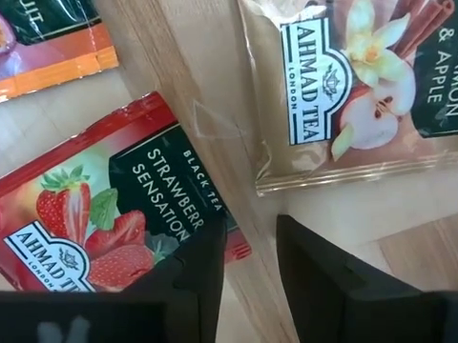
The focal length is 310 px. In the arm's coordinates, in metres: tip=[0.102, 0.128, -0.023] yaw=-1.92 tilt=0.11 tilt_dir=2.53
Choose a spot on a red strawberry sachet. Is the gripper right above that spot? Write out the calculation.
Red strawberry sachet: pixel (79, 220)
Going straight down, the gripper lands at: (248, 226)
Gap right in the image ≈ -0.053 m
Gap up in the image ≈ 0.009 m
Image right, in the arm's axes = (cos(yaw), sin(yaw)) = (cos(-1.92), sin(-1.92)) = (-0.342, -0.940)
Image up, in the arm's axes = (-sin(yaw), cos(yaw)) = (0.940, -0.342)
Move = gap right · image right + gap up · image up = -0.053 · (-0.342, -0.940) + 0.009 · (0.940, -0.342) = (0.027, 0.047) m
New position = tip + move = (0.102, 0.128) + (0.027, 0.047) = (0.129, 0.175) m
Length of the move = √(0.027² + 0.047²) = 0.054 m
Lined up (within 0.02 m)? 0.054 ≥ 0.02, so no
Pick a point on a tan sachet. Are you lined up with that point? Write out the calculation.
Tan sachet: pixel (386, 75)
Going straight down, the gripper lands at: (248, 226)
Gap right in the image ≈ 0.037 m
Gap up in the image ≈ 0.052 m
Image right, in the arm's axes = (cos(yaw), sin(yaw)) = (cos(-1.92), sin(-1.92)) = (-0.342, -0.940)
Image up, in the arm's axes = (-sin(yaw), cos(yaw)) = (0.940, -0.342)
Move = gap right · image right + gap up · image up = 0.037 · (-0.342, -0.940) + 0.052 · (0.940, -0.342) = (0.036, -0.053) m
New position = tip + move = (0.102, 0.128) + (0.036, -0.053) = (0.138, 0.075) m
Length of the move = √(0.036² + (-0.053)²) = 0.064 m
Lined up (within 0.02 m)? 0.064 ≥ 0.02, so no
